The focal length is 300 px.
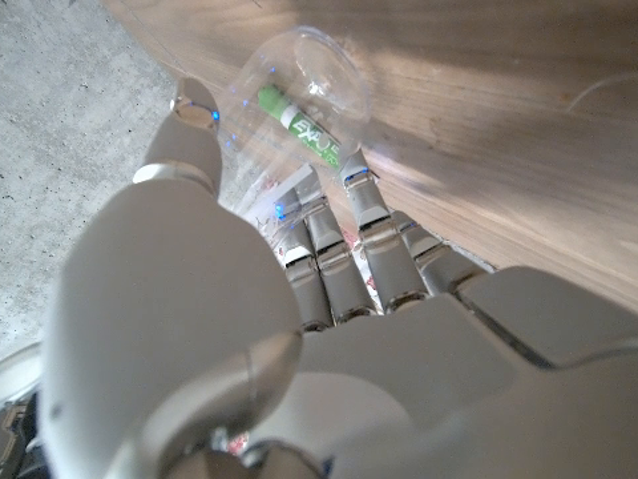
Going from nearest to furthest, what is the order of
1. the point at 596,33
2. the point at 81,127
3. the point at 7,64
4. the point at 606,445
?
the point at 606,445, the point at 596,33, the point at 7,64, the point at 81,127

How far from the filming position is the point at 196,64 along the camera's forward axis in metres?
0.375

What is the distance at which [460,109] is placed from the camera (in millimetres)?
120

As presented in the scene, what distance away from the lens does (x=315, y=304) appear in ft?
0.382

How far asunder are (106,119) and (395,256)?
0.738 meters

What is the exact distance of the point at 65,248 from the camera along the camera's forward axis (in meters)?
0.666

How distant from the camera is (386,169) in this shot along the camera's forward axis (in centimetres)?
21.8

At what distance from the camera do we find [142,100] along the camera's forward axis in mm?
637

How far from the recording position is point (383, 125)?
17.0 centimetres

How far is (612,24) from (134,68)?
2.492 feet

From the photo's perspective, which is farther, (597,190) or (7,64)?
(7,64)

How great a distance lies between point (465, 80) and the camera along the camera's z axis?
0.108 m

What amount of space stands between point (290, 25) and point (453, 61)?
9.0 cm

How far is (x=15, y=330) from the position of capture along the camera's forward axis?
2.205 ft

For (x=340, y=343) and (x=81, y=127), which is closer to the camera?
(x=340, y=343)

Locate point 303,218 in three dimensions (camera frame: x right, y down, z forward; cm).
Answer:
(-0.8, -0.9, 14.3)

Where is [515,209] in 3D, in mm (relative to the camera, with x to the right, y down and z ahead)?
(92, -13, 149)

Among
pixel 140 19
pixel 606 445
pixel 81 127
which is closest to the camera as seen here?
pixel 606 445

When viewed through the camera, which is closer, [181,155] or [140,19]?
[181,155]

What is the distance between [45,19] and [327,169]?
68.2 cm

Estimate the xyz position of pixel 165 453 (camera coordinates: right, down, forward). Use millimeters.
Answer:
(-22, 27, 39)

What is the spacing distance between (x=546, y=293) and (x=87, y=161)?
80.9cm

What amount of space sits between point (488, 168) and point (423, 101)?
0.130 feet
